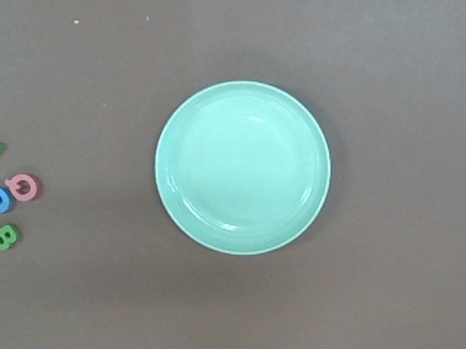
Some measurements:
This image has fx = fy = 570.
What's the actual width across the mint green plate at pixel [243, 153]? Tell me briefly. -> The physical width of the mint green plate at pixel [243, 153] comes out to 197 mm.
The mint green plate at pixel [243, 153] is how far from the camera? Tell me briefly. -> The mint green plate at pixel [243, 153] is at a depth of 654 mm.
